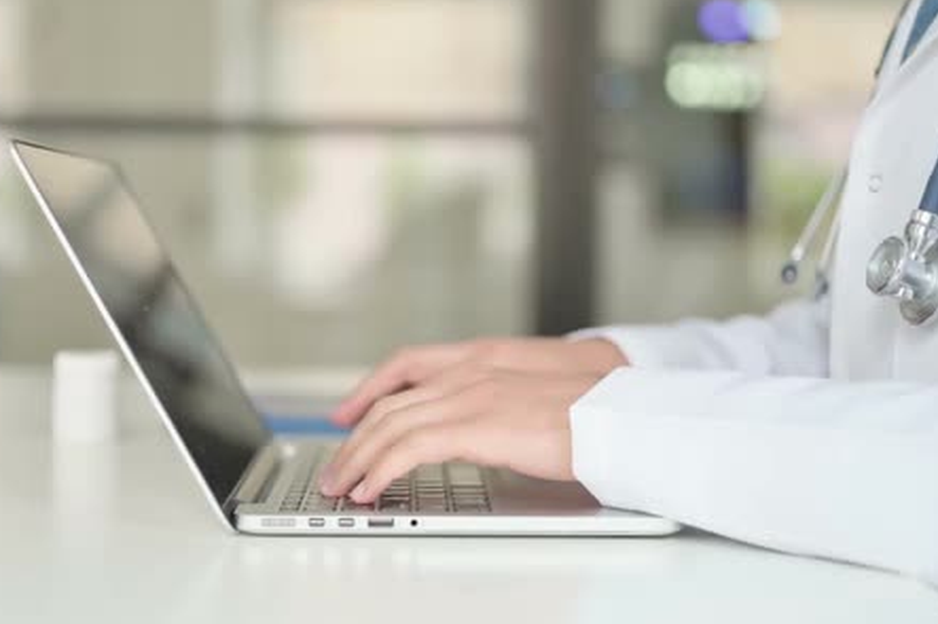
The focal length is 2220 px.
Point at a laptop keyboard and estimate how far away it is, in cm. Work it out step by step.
Pixel: (399, 493)
Opposite edges: (289, 489), (485, 491)
Apparent size = sqrt((485 - 289)**2 + (491 - 489)**2) = 196 px
True size ~ 10.1 cm
Distance = focal length * true size / apparent size = 2220 * 10.1 / 196 = 114.4 cm
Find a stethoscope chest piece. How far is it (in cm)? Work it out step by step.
Pixel: (915, 269)
Opposite edges: (913, 324), (920, 210)
Apparent size = sqrt((920 - 913)**2 + (324 - 210)**2) = 114 px
True size ~ 5.8 cm
Distance = focal length * true size / apparent size = 2220 * 5.8 / 114 = 112.9 cm
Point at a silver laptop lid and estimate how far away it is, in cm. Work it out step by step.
Pixel: (151, 312)
Opposite edges: (41, 147), (240, 476)
Apparent size = sqrt((240 - 41)**2 + (476 - 147)**2) = 385 px
True size ~ 20.7 cm
Distance = focal length * true size / apparent size = 2220 * 20.7 / 385 = 119.4 cm
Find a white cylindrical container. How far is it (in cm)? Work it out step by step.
Pixel: (85, 396)
Opposite edges: (81, 443), (87, 352)
Apparent size = sqrt((87 - 81)**2 + (443 - 352)**2) = 91 px
True size ~ 5.6 cm
Distance = focal length * true size / apparent size = 2220 * 5.6 / 91 = 136.6 cm
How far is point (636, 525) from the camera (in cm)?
107.5
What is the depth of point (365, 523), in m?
1.06
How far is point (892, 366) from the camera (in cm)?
122.3
